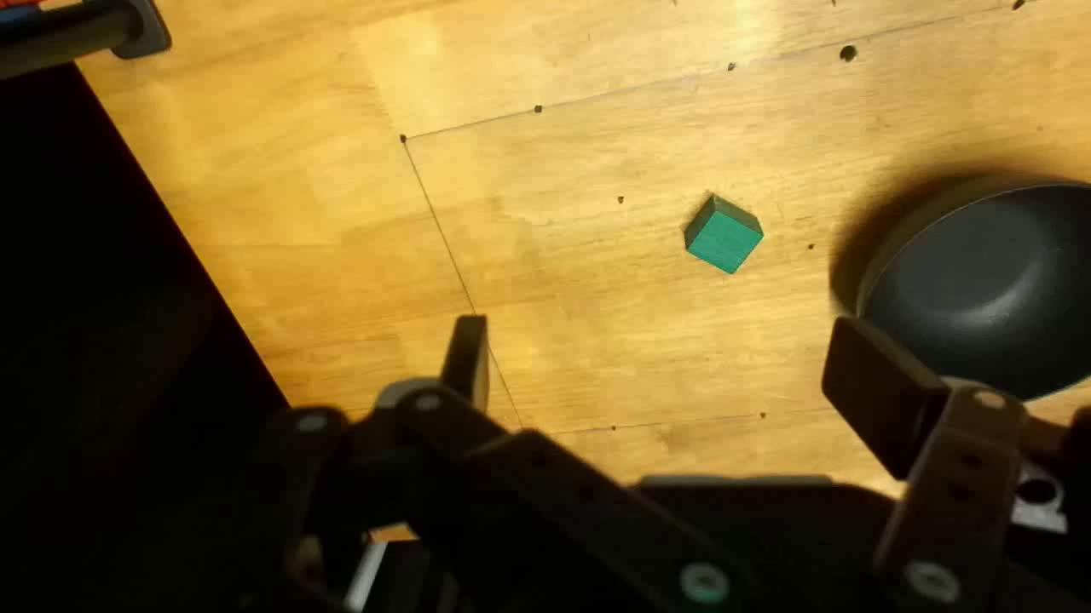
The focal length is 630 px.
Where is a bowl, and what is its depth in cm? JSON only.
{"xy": [980, 263], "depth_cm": 48.1}
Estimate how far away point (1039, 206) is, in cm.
44.3
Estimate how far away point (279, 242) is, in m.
0.549
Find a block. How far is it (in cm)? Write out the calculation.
Pixel: (724, 239)
Edge pixels: (692, 217), (752, 252)
Size in the image = √((752 - 692)² + (252 - 217)²) = 69 px
Physical size ≈ 5.2 cm
Depth = focal length · physical size / size in the image = 630 · 5.2 / 69 = 47.5 cm
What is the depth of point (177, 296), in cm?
54.4
